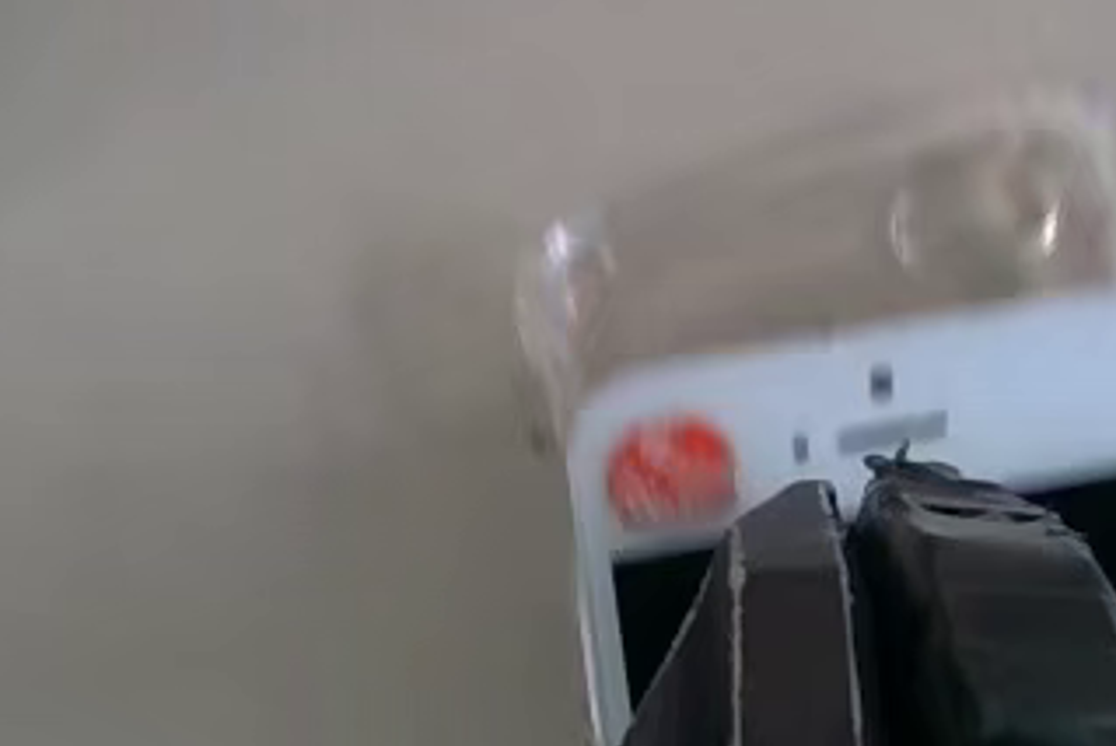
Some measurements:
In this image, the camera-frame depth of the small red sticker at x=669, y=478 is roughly 116 mm.
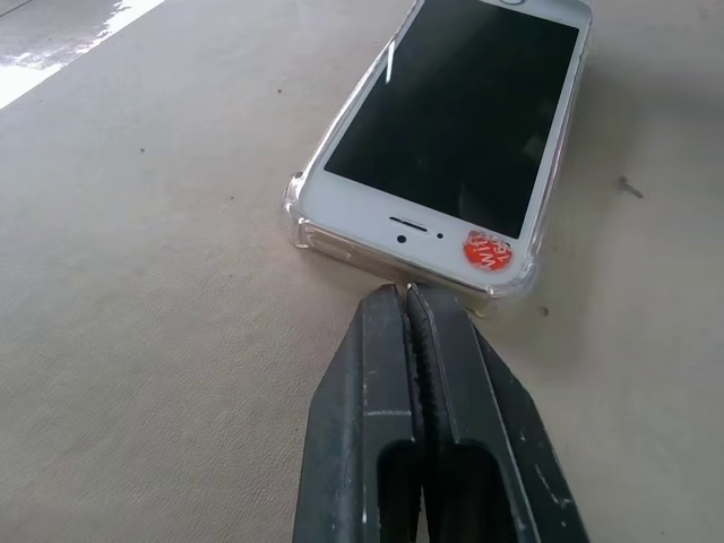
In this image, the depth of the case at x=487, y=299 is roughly 97 mm.
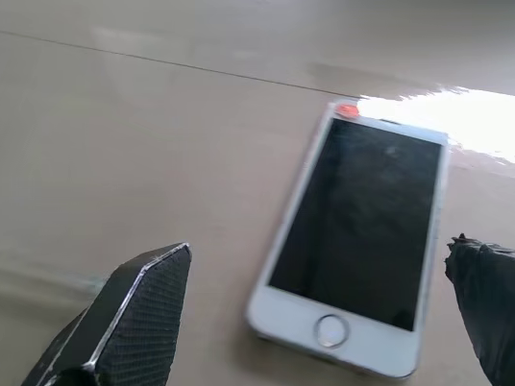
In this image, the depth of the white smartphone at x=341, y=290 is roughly 133 mm.
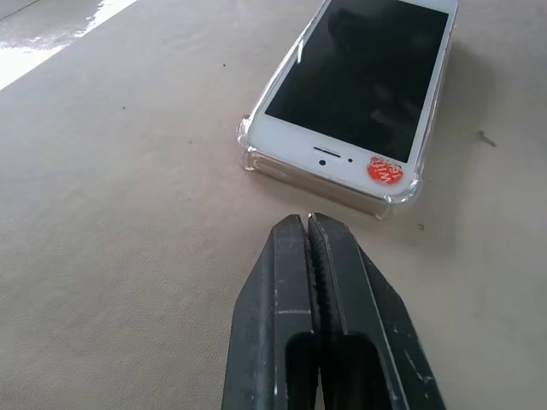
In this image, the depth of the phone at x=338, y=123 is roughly 119 mm.
